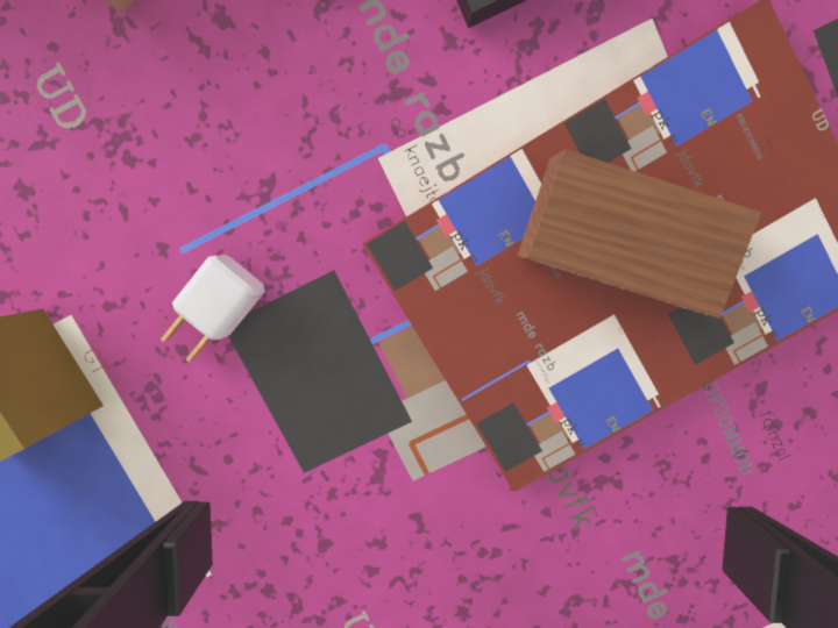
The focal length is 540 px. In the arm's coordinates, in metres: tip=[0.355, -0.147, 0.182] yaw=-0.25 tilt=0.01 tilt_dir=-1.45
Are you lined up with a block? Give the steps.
Block: at (638, 233)
Going straight down, the gripper lands at: (441, 378)
Offset right in the picture ≈ 0.067 m
Offset up in the picture ≈ 0.062 m
Picture right, in the arm's axes = (cos(yaw), sin(yaw)) = (cos(-0.25), sin(-0.25)) = (0.969, -0.247)
Picture up, in the arm's axes = (-sin(yaw), cos(yaw)) = (0.247, 0.969)
Move = offset right × picture right + offset up × picture up = 0.067 × (0.969, -0.247) + 0.062 × (0.247, 0.969) = (0.080, 0.044) m
Goal = tip + move = (0.355, -0.147) + (0.080, 0.044) = (0.435, -0.103) m
Distance to move = √(0.080² + 0.044²) = 0.091 m
Lined up (within 0.02 m)? 0.091 ≥ 0.02, so no
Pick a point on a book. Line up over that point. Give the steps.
Book: at (596, 341)
Going straight down, the gripper lands at: (441, 378)
Offset right in the picture ≈ 0.062 m
Offset up in the picture ≈ 0.019 m
Picture right, in the arm's axes = (cos(yaw), sin(yaw)) = (cos(-0.25), sin(-0.25)) = (0.969, -0.247)
Picture up, in the arm's axes = (-sin(yaw), cos(yaw)) = (0.247, 0.969)
Move = offset right × picture right + offset up × picture up = 0.062 × (0.969, -0.247) + 0.019 × (0.247, 0.969) = (0.065, 0.003) m
Goal = tip + move = (0.355, -0.147) + (0.065, 0.003) = (0.420, -0.144) m
Distance to move = √(0.065² + 0.003²) = 0.065 m
Lined up to begin with (within 0.02 m)? 0.065 ≥ 0.02, so no
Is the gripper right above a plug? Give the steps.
Plug: at (215, 300)
Going straight down, the gripper lands at: (441, 378)
Offset right in the picture ≈ -0.089 m
Offset up in the picture ≈ 0.035 m
Picture right, in the arm's axes = (cos(yaw), sin(yaw)) = (cos(-0.25), sin(-0.25)) = (0.969, -0.247)
Picture up, in the arm's axes = (-sin(yaw), cos(yaw)) = (0.247, 0.969)
Move = offset right × picture right + offset up × picture up = -0.089 × (0.969, -0.247) + 0.035 × (0.247, 0.969) = (-0.078, 0.056) m
Goal = tip + move = (0.355, -0.147) + (-0.078, 0.056) = (0.277, -0.091) m
Distance to move = √((-0.078)² + 0.056²) = 0.096 m
Lined up (within 0.02 m)? 0.096 ≥ 0.02, so no
